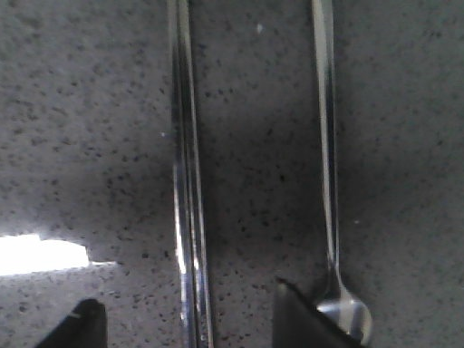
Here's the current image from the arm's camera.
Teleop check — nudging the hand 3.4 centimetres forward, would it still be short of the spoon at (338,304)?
yes
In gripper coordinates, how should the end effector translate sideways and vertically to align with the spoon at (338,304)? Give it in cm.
right: 6.5 centimetres; down: 3.9 centimetres
